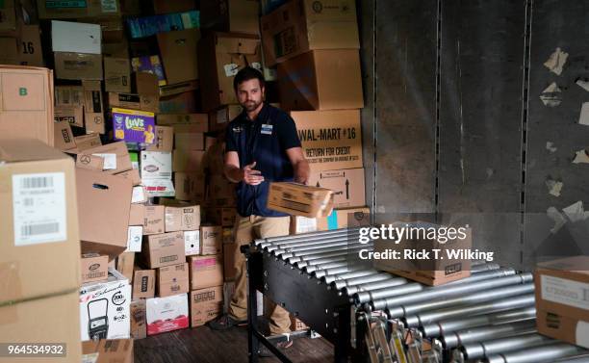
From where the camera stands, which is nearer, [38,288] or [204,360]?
[38,288]

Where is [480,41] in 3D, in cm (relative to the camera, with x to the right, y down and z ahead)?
(83, -63, 232)

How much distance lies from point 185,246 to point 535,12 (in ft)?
7.81

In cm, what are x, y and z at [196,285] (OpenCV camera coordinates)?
(-64, 68, 338)

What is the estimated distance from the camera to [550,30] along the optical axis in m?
2.01

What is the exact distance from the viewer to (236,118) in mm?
3010

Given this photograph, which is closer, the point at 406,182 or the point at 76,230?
the point at 76,230

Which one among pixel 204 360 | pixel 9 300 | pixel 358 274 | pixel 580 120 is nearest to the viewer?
pixel 9 300

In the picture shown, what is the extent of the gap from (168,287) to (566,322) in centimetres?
262

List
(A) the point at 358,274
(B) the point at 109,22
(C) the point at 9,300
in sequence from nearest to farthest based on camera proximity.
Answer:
(C) the point at 9,300 → (A) the point at 358,274 → (B) the point at 109,22

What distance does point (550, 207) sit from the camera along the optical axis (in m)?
2.06

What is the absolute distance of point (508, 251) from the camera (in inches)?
89.7

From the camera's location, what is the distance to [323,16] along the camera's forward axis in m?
3.13

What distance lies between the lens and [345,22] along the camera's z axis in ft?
10.5

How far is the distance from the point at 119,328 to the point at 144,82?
64.5 inches

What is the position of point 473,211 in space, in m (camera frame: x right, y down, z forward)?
(0.84, 0.14, 2.43)

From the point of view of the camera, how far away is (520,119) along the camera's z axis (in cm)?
216

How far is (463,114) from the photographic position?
8.03 ft

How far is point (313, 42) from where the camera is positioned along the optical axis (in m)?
3.10

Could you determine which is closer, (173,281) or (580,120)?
(580,120)

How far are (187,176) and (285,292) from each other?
6.28 feet

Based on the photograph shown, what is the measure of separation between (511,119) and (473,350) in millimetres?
1436

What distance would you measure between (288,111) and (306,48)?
452 millimetres
